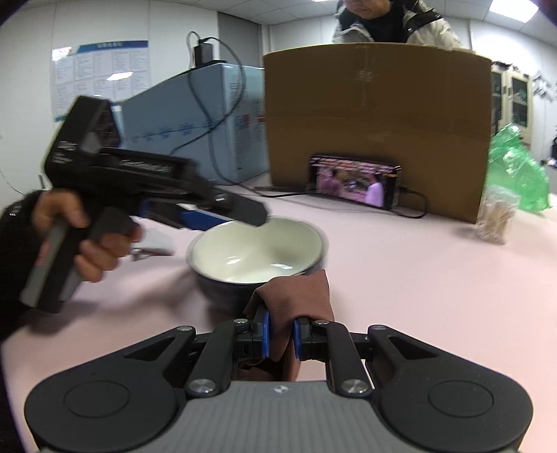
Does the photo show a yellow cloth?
no

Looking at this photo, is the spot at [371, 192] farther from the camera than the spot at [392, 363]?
yes

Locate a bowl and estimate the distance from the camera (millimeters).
[257, 251], 240 mm

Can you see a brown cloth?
yes

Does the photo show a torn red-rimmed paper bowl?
no

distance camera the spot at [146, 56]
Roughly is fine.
2017 mm

